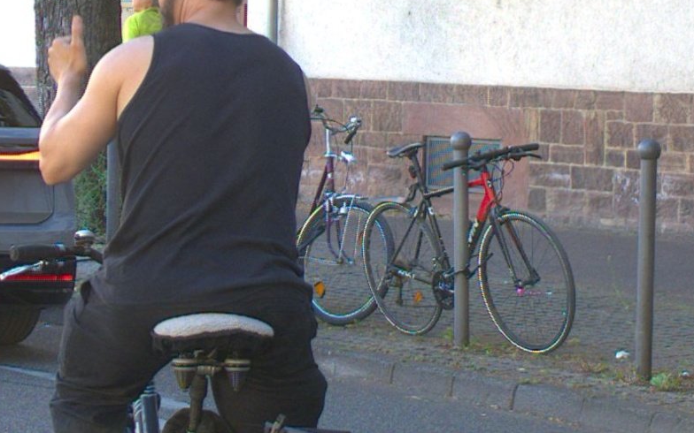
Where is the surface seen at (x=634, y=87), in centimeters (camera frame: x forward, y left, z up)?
(2111, -199, 89)

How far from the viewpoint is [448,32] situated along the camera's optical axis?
22554 millimetres

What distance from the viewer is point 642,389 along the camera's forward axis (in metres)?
13.1

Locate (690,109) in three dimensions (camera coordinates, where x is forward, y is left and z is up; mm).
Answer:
(20696, -2325, 729)

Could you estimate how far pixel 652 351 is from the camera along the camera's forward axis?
14.5 meters

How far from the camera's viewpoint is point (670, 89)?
68.4ft

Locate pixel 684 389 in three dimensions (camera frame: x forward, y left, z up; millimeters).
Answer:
(12976, -1428, -728)

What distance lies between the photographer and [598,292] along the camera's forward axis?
664 inches

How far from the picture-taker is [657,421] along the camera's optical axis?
12347 mm

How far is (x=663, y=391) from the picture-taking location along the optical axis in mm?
13026

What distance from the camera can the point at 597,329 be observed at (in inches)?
546

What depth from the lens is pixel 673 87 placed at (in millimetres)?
20806
